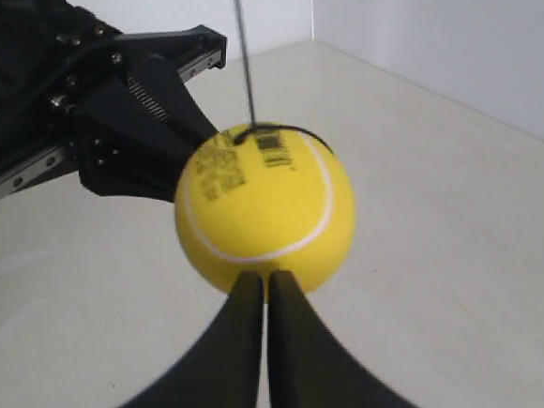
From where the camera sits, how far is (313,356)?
0.258 ft

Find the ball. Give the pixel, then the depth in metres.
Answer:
[264,209], 0.121 metres

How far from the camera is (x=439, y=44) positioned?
26.98 inches

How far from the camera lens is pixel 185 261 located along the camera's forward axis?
0.470 metres

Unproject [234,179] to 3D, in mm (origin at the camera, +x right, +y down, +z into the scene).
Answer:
(-10, -7, 126)

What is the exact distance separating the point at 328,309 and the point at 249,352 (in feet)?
1.098

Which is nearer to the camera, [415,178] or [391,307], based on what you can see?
[391,307]

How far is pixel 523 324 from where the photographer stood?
378mm

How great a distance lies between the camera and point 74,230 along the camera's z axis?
0.526m

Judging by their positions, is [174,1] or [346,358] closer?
[346,358]

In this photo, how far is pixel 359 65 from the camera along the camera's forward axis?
34.07 inches

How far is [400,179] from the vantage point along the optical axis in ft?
1.809

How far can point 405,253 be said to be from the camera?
45.2 centimetres

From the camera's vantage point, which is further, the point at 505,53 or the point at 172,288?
the point at 505,53

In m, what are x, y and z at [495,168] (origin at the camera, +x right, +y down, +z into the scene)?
(0.267, -0.043, 0.555)

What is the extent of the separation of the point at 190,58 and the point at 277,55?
74.4 centimetres

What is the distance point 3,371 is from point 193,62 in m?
0.307

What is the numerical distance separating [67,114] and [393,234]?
36.0 centimetres
